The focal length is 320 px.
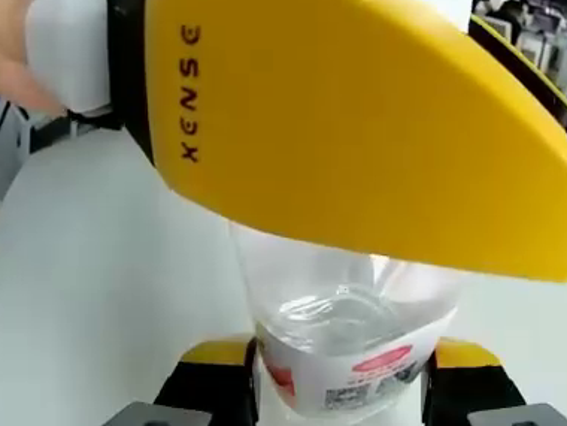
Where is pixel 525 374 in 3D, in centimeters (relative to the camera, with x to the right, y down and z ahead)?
(13.9, 10.1, 12.9)

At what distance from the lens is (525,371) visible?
13.0cm

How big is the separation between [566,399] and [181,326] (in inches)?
9.67

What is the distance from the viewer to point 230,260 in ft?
0.738

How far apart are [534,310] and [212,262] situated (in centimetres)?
23.5

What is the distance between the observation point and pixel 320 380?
0.072 m

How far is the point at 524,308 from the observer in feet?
0.538

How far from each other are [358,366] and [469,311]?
0.489 ft

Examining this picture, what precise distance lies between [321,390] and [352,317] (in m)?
0.028

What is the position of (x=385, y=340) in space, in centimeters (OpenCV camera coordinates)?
(2.2, 2.8, 6.3)

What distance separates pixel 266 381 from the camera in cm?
15.4

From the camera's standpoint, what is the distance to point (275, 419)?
0.137 meters

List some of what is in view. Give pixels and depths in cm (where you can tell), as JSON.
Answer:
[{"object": "clear plastic water bottle", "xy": [345, 335]}, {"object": "white table", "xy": [91, 283], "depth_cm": 21.1}]

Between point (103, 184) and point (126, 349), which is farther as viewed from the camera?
point (103, 184)

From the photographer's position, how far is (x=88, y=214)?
27.6cm

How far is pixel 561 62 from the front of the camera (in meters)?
1.895

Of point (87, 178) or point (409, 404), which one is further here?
point (87, 178)

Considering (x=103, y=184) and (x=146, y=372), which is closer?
(x=146, y=372)
